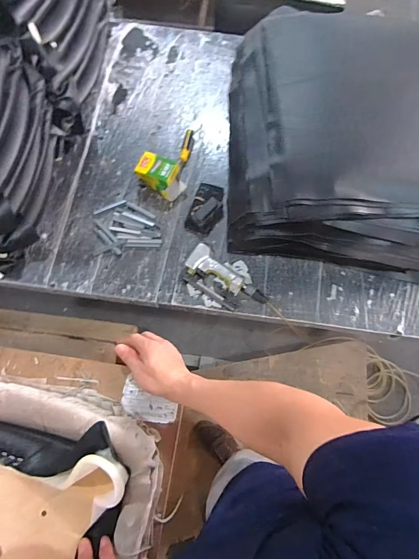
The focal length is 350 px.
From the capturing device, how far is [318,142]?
30.97 inches

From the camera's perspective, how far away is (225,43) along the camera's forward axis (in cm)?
129.2

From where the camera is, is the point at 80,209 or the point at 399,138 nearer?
the point at 399,138

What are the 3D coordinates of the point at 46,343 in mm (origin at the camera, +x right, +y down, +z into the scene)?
(-700, 275, 1548)

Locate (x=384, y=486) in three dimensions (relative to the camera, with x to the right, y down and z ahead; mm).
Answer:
(107, 126, 208)

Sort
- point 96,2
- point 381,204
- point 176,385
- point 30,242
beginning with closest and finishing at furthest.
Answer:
point 176,385 → point 381,204 → point 30,242 → point 96,2

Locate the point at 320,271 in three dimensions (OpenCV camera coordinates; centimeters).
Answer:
(32.4, -2.3, 101.0)

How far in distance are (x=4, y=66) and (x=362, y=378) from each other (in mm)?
1544

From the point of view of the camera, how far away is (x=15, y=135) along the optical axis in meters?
0.94

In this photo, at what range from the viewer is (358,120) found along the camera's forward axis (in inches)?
31.13

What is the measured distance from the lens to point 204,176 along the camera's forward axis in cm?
113.4

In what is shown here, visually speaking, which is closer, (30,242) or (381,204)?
(381,204)

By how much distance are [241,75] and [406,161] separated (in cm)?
49.9

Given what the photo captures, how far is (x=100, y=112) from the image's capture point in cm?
121.5

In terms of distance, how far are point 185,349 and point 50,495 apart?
1.28m

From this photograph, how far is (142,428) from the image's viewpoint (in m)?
0.61

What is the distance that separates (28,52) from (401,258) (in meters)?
1.09

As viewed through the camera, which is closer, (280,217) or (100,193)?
(280,217)

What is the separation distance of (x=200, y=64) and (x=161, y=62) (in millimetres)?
140

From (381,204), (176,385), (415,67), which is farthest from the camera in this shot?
(415,67)

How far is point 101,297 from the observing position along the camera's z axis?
1.02m

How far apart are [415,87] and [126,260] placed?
33.68 inches

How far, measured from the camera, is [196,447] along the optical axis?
133.8 cm
